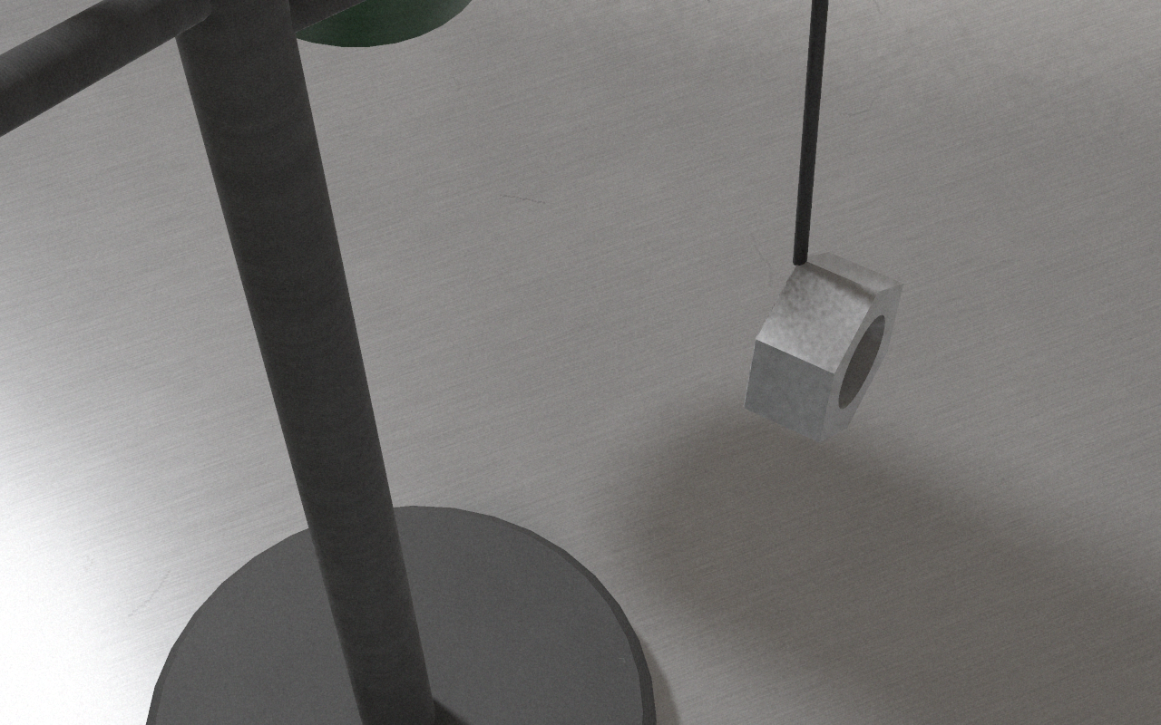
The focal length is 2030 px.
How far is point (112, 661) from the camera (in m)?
0.491
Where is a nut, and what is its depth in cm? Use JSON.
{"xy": [822, 345], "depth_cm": 38.6}
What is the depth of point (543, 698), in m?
0.465
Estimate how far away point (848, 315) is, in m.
0.388
